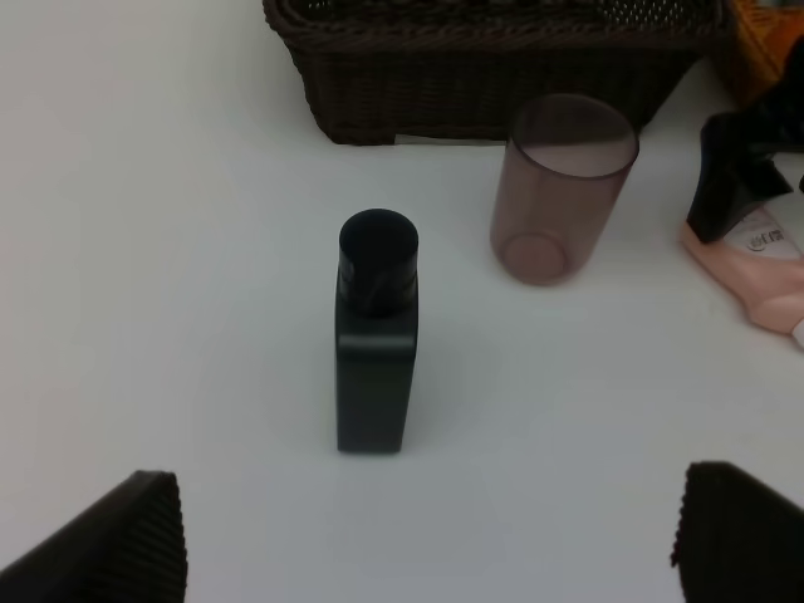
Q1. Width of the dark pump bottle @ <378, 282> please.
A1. 0.032 m

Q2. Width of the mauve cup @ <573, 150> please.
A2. 0.064 m

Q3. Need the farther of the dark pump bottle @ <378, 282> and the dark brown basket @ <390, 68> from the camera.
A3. the dark brown basket

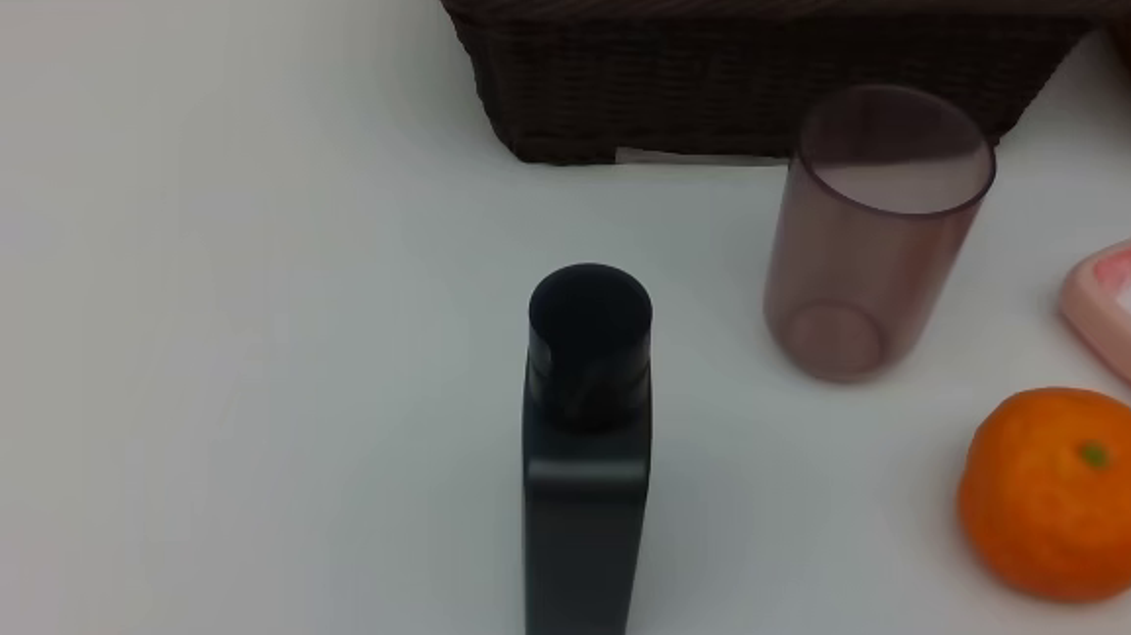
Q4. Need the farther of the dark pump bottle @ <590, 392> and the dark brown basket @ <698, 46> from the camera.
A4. the dark brown basket

